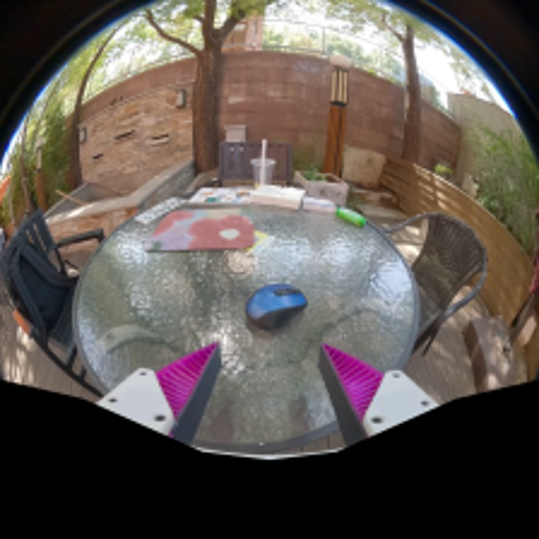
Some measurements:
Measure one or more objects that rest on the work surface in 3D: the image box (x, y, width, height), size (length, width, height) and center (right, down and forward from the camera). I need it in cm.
- blue computer mouse: [245, 284, 63, 46]; [7.9, 5.2, 3.1]; [0.8, 5.3, 29.6] cm

